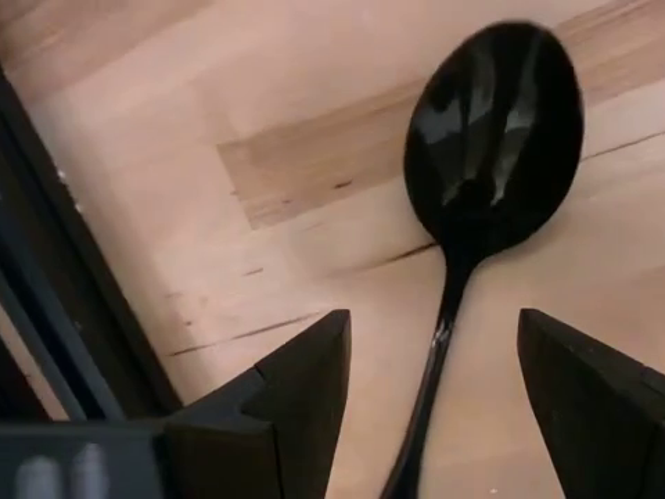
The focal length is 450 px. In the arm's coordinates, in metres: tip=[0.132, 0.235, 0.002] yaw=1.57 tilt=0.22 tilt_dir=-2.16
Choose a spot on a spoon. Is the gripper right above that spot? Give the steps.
Spoon: pixel (486, 153)
Where the gripper would land: (444, 314)
Error right in the image ≈ 0.010 m
Error up in the image ≈ 0.042 m
Image right, in the arm's axes = (cos(yaw), sin(yaw)) = (cos(1.57), sin(1.57)) = (0.001, 1.000)
Image up, in the arm's axes = (-sin(yaw), cos(yaw)) = (-1.000, 0.001)
Move = error right × image right + error up × image up = 0.010 × (0.001, 1.000) + 0.042 × (-1.000, 0.001) = (-0.042, 0.010) m
New position = tip + move = (0.132, 0.235) + (-0.042, 0.010) = (0.090, 0.245) m
Distance to move = √((-0.042)² + 0.010²) = 0.043 m
Lined up (within 0.02 m)? 0.043 ≥ 0.02, so no
